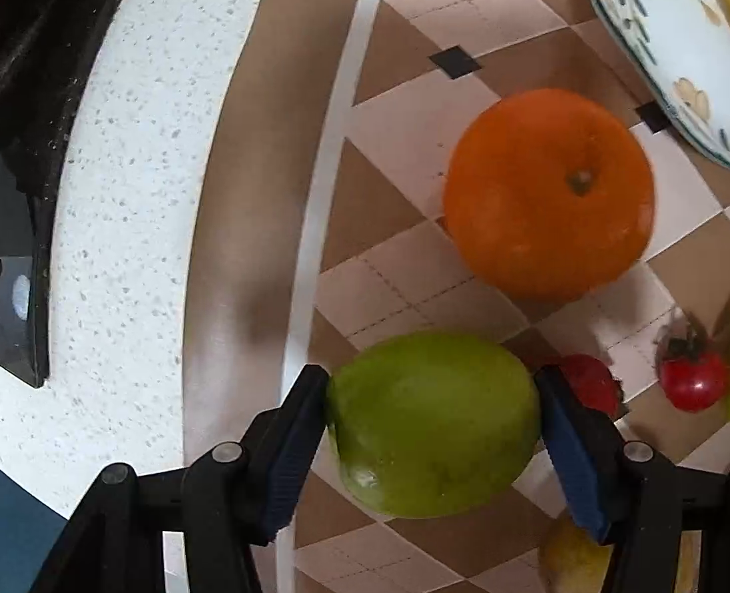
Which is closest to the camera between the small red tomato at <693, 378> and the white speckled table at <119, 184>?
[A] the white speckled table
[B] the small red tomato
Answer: B
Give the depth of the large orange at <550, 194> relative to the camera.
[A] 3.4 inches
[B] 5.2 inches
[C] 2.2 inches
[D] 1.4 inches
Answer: A
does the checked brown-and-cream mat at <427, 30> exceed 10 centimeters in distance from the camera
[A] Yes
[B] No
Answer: A
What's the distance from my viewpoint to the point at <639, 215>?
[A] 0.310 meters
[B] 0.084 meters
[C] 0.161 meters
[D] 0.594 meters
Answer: B
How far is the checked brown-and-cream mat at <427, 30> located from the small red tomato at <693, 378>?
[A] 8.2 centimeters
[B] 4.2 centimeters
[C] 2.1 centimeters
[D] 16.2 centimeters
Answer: D
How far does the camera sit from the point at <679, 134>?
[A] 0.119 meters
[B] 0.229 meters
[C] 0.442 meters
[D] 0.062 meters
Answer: A
